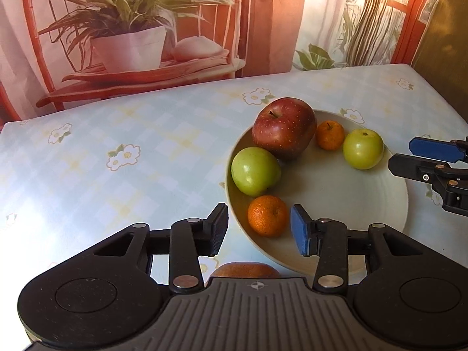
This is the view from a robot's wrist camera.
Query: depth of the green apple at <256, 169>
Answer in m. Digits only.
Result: 0.217
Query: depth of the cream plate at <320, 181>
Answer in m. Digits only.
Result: 0.258
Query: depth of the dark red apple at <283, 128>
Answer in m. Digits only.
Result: 0.232
